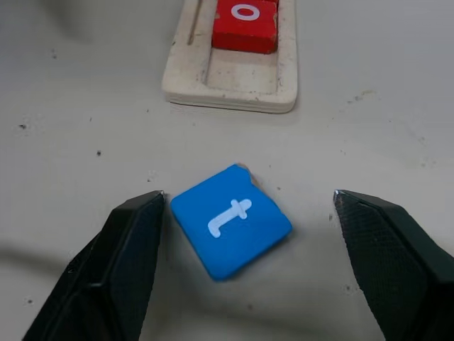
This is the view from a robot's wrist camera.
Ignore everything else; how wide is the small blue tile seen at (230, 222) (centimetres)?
Approx. 2.9 centimetres
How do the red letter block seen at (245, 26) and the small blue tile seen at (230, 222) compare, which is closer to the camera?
The small blue tile
